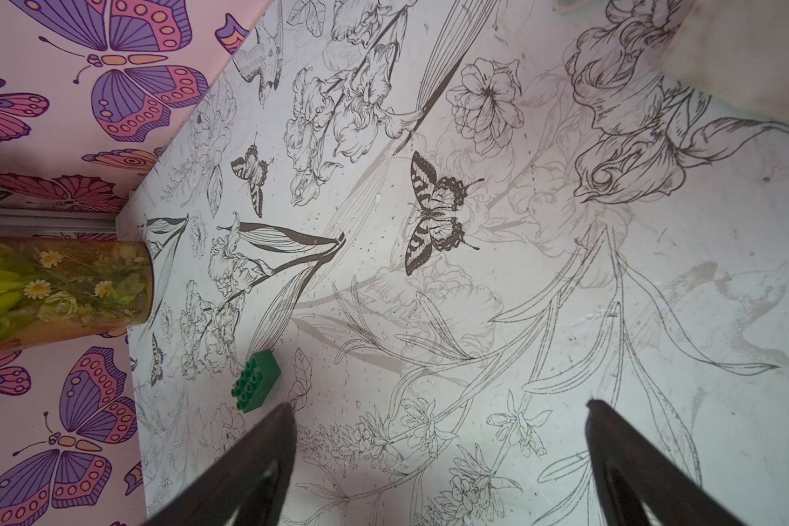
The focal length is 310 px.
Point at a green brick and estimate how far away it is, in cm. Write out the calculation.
Location: (259, 377)
Edge pixels: (238, 409), (272, 354)
Size in pixels = √((272 − 238)² + (409 − 354)²) = 65 px
True size ≈ 6.8 cm
Depth = focal length × true size ÷ size in pixels = 310 × 6.8 ÷ 65 = 32.4 cm
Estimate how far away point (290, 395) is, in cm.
33.9
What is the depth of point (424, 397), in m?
0.247
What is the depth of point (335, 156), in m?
0.301
